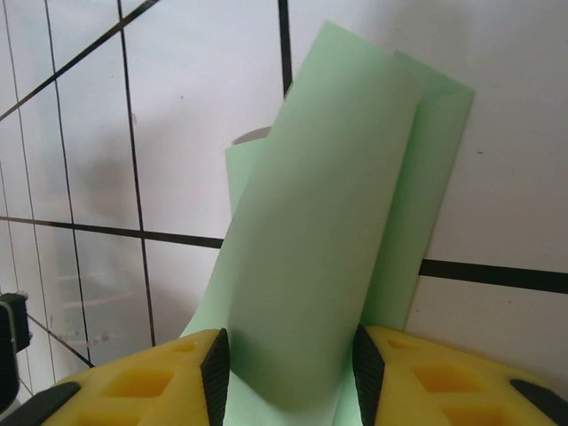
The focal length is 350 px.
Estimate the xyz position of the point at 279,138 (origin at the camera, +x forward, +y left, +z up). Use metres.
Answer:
(0.090, 0.001, 0.020)

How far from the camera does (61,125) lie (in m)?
0.231

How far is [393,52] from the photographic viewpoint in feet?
0.265

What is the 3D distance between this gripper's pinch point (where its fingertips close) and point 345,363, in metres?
0.016

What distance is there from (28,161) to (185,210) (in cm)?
23.4

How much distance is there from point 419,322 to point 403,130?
0.046m

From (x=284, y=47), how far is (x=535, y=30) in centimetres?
6.2

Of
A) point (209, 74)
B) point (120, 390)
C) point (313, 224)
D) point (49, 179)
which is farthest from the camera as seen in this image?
point (49, 179)

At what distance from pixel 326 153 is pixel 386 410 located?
55 millimetres

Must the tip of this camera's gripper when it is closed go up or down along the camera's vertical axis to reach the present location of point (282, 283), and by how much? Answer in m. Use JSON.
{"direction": "up", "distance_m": 0.017}

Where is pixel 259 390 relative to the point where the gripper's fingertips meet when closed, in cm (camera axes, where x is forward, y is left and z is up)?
(0.3, 0.9, -1.3)

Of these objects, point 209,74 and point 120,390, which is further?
point 209,74

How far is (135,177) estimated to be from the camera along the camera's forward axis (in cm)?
17.1

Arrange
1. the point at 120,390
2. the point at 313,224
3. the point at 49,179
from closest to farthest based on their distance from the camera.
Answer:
the point at 120,390, the point at 313,224, the point at 49,179

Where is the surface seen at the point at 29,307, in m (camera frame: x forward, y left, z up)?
(0.352, 0.258, -0.092)

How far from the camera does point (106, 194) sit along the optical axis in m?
0.196

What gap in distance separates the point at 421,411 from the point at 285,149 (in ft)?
0.206

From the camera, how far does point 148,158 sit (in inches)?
6.32

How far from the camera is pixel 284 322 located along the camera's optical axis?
0.298 ft

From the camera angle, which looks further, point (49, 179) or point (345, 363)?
point (49, 179)

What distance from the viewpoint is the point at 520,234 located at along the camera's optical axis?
2.70 inches

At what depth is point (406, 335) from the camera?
8.1 centimetres

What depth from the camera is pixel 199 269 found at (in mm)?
144

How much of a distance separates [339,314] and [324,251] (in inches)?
0.66

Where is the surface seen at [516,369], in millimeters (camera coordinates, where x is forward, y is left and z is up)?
(72, -48, -32)

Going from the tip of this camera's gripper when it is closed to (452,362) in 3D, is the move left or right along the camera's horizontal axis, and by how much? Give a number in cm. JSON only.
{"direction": "right", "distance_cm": 3.2}
